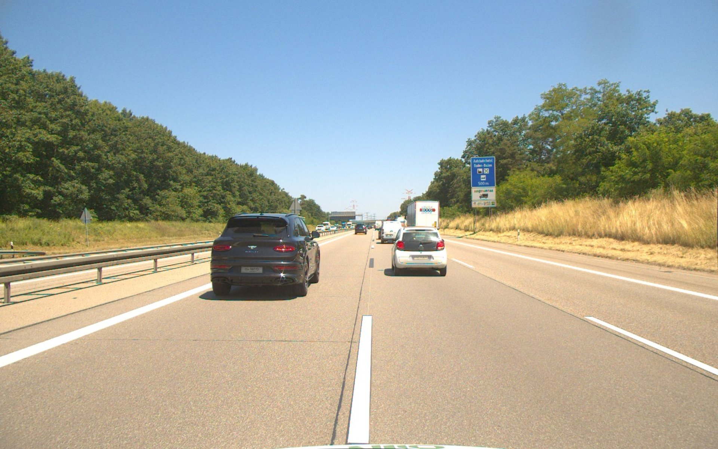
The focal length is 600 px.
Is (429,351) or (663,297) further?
(663,297)

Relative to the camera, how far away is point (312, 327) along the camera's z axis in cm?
886

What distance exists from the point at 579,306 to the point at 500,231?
167ft

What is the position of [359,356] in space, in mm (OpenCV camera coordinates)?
(-57, 1493, 6981)

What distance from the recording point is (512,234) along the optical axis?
53.5m

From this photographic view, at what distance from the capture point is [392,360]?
22.2 ft

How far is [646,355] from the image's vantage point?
6967mm

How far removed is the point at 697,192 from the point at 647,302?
23910 millimetres

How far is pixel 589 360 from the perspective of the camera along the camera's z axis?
675 cm

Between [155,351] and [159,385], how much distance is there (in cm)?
161

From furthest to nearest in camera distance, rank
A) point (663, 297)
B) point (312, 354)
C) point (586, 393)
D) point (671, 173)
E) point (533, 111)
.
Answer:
point (533, 111)
point (671, 173)
point (663, 297)
point (312, 354)
point (586, 393)

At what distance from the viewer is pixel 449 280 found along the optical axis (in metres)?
16.0

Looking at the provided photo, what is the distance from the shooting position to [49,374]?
6.19 meters

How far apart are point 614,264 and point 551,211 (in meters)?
26.3

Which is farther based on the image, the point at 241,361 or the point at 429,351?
the point at 429,351

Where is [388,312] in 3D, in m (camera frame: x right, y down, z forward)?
(0.41, 1.50, 10.39)

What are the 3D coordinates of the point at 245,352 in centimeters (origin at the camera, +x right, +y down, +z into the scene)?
(-142, 148, 716)

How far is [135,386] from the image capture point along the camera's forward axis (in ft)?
18.4

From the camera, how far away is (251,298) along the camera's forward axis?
12.3 m

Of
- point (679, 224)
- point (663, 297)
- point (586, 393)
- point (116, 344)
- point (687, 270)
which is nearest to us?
point (586, 393)

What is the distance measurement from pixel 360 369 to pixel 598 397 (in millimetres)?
2308

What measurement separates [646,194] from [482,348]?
3193 cm

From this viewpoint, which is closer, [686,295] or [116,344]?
[116,344]
